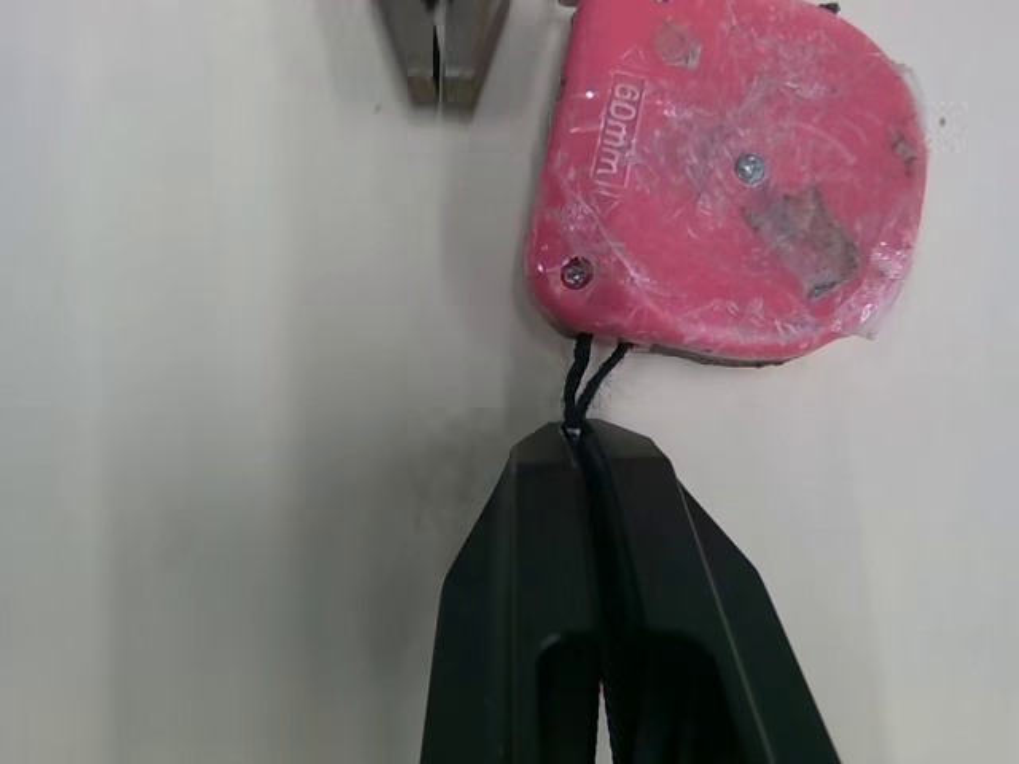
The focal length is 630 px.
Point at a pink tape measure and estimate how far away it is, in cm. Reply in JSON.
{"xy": [734, 179], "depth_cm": 9.4}
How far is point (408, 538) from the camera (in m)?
0.101
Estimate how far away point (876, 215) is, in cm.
9.7
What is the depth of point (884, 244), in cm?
9.7
